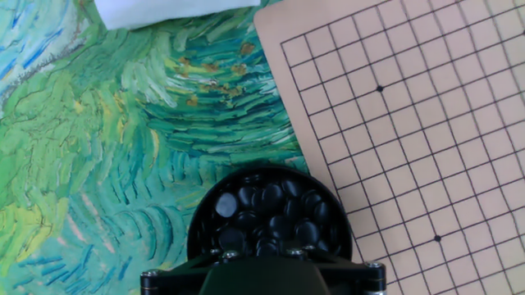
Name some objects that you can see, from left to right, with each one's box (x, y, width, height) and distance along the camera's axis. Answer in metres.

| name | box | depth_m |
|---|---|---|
| black bowl | [187, 166, 165, 94] | 0.304 |
| beige go board | [255, 0, 270, 295] | 0.334 |

